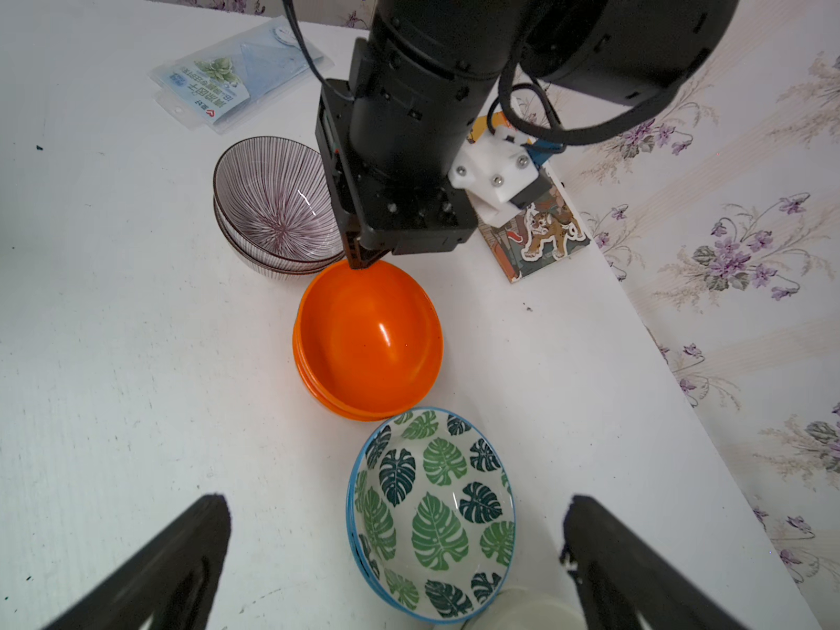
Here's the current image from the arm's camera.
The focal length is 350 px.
Q1. If the hand keeps moving straight where it points, how far until the fingertips are level with the green leaf bowl at pixel (429, 491)?
A1. Approx. 133 mm

Q2. how far left or right do the fingers have to go to be in line with the green leaf bowl at pixel (429, 491)
A2. 30 mm right

Q3. hmm, the orange bowl at pixel (370, 329)... left of my hand or right?
A3. Left

Q4. The orange bowl at pixel (370, 329): how far in front of the fingers, along the direction the hand points?
A4. Approx. 204 mm

